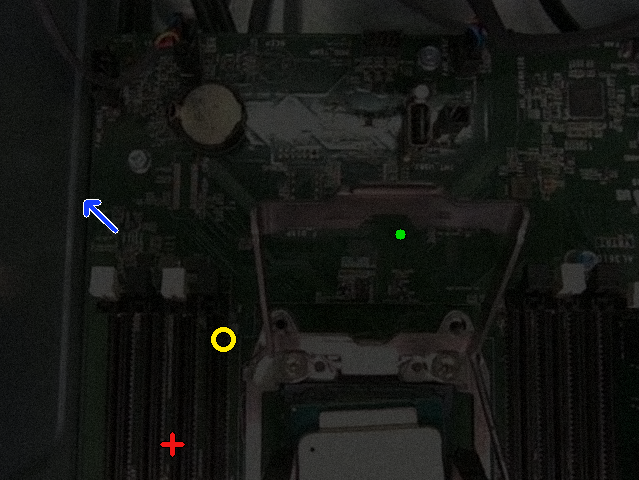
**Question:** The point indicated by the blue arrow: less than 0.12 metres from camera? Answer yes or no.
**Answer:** No.

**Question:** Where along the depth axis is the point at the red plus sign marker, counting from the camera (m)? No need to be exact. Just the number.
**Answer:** 0.16

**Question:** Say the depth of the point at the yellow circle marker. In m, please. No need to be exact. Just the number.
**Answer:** 0.16

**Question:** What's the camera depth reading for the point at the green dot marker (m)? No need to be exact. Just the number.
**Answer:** 0.17

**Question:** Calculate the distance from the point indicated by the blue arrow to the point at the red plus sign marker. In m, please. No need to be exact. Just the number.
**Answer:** 0.08

